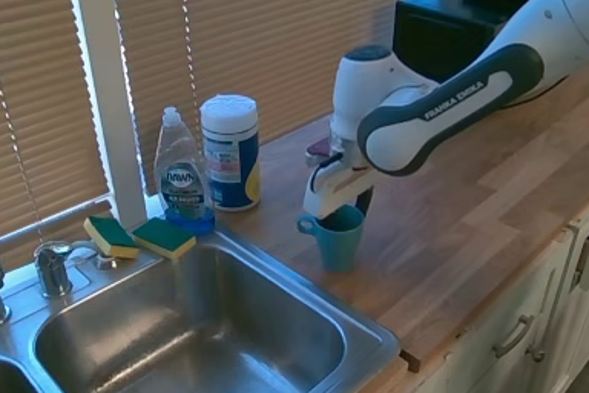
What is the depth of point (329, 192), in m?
0.954
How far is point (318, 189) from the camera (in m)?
0.946
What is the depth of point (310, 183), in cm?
95.4
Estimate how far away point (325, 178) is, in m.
0.939
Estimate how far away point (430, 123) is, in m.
0.781
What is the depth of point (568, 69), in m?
0.732
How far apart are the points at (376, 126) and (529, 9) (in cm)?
22.9
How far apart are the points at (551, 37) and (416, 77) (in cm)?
21.2
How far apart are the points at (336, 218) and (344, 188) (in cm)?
6.5
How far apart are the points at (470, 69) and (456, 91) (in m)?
0.030
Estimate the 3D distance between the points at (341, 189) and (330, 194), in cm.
2.7
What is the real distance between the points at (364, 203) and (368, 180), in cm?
5.9
